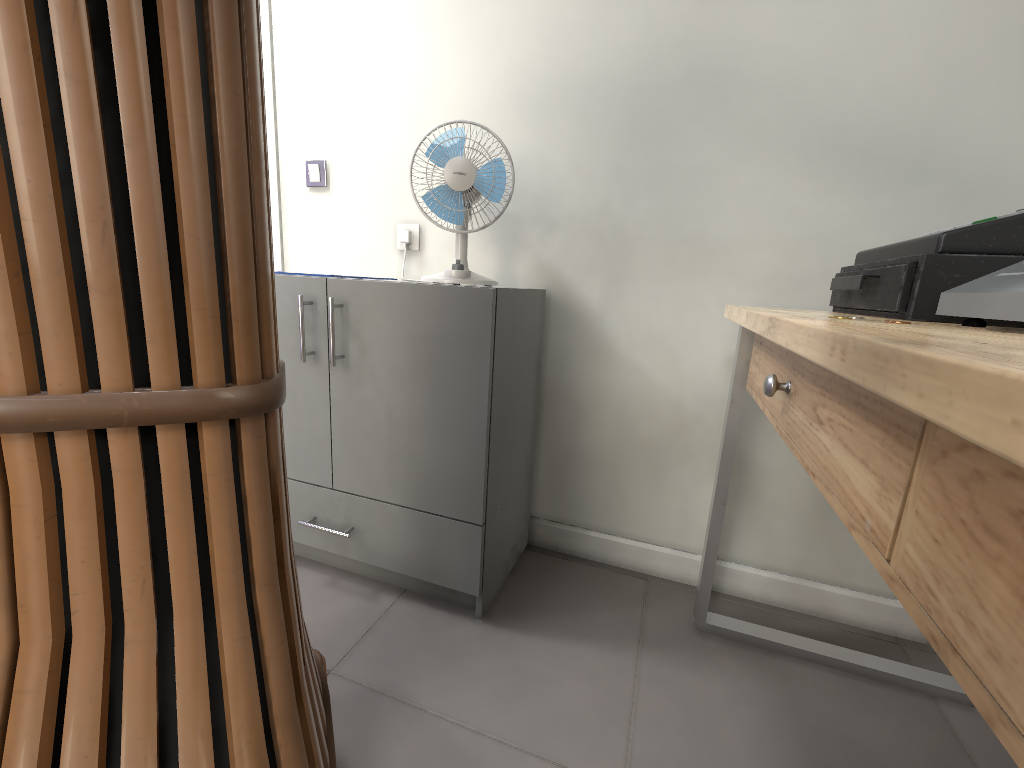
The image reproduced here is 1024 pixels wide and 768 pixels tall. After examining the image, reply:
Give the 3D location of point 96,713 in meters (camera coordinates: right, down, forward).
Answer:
(-0.377, 0.299, 0.411)

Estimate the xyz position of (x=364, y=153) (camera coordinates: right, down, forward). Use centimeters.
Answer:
(-48.7, -76.1, 149.4)

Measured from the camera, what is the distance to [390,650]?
1.069m

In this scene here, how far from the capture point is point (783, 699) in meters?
0.999

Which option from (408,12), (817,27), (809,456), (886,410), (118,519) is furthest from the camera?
(408,12)

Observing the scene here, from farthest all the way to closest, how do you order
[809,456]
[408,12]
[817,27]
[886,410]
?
[408,12] > [817,27] > [809,456] > [886,410]

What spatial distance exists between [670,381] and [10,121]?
1.283 m

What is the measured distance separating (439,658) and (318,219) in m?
1.435

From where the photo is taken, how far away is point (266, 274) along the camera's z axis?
47.0 centimetres

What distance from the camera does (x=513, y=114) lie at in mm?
1310

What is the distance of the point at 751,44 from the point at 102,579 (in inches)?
60.60

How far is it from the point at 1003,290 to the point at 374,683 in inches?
47.89

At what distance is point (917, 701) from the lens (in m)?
1.014

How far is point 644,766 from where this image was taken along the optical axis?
0.841 meters

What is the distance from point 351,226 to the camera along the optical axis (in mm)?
1562

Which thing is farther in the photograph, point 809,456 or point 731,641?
point 731,641

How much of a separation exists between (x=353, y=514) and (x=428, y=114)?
121.1 cm

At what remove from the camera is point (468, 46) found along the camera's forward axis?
51.88 inches

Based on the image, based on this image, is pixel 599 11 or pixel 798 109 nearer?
pixel 798 109

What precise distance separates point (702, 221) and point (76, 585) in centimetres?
134.2

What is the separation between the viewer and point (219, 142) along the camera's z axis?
409mm

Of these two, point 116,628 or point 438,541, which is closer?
point 116,628

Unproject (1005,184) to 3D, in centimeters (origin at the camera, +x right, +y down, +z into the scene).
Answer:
(107.4, -43.4, 98.5)
